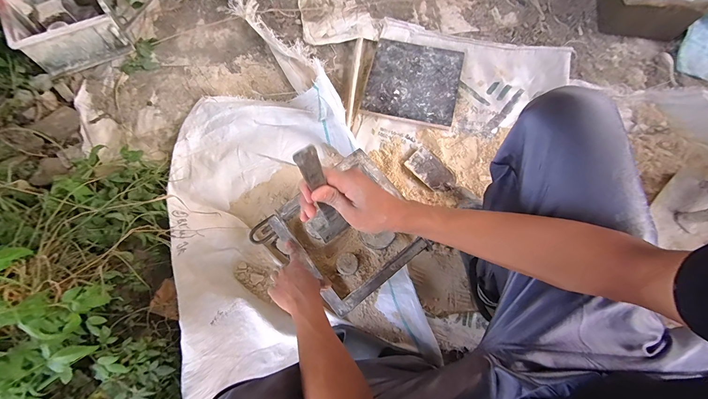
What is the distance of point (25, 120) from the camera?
2.511 ft

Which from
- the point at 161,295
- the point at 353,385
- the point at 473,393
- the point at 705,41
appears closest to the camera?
the point at 353,385

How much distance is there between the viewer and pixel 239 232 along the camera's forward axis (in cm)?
68.9

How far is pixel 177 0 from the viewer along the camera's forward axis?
933 mm

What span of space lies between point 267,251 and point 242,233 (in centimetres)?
7.2

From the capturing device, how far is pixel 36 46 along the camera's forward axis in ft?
2.463

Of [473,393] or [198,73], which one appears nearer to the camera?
[473,393]

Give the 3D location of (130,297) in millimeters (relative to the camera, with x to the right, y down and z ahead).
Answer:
(-465, 203, 623)

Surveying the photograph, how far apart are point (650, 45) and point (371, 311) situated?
107.1 cm

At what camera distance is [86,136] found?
788 mm

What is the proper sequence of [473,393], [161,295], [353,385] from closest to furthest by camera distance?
[353,385] → [473,393] → [161,295]

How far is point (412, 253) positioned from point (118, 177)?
26.82 inches

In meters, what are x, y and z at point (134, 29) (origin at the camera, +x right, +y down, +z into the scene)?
(-0.648, -0.501, 0.886)

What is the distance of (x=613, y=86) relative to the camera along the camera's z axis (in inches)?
32.40

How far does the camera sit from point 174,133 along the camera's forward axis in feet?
2.688

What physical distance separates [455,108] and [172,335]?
2.745 feet

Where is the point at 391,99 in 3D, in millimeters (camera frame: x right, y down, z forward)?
(102, -270, 813)

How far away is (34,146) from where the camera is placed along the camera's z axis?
0.749m

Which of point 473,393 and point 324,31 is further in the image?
point 324,31

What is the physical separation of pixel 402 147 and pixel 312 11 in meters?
0.517

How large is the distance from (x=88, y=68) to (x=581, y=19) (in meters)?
1.427

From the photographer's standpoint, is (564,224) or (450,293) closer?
(564,224)

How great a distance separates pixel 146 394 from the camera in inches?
20.97
